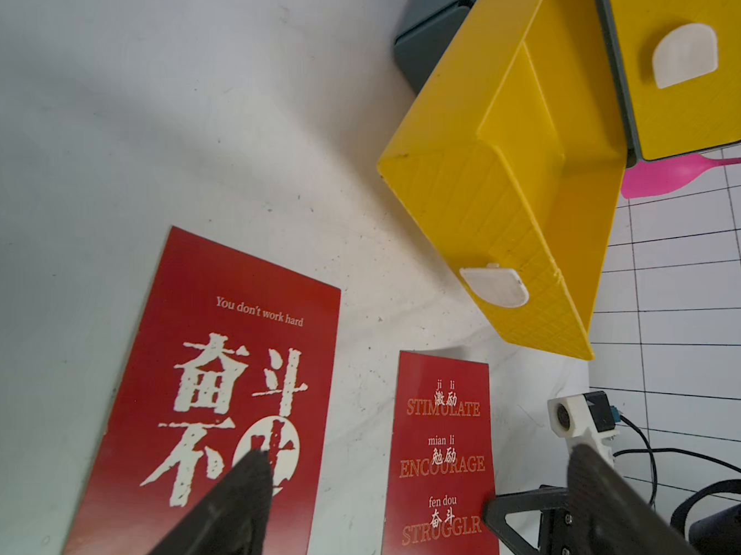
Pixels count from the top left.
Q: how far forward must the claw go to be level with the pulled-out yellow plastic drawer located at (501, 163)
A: about 8.4 centimetres
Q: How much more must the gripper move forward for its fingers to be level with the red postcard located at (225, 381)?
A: about 6.1 centimetres
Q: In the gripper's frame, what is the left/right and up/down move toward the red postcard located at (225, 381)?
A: left 8.2 centimetres; down 3.6 centimetres
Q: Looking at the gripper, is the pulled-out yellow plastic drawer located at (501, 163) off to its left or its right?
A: right
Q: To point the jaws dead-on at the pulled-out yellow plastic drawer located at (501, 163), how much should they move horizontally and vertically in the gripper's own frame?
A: right 3.7 centimetres; up 5.0 centimetres
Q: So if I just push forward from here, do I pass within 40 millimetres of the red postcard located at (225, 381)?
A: no
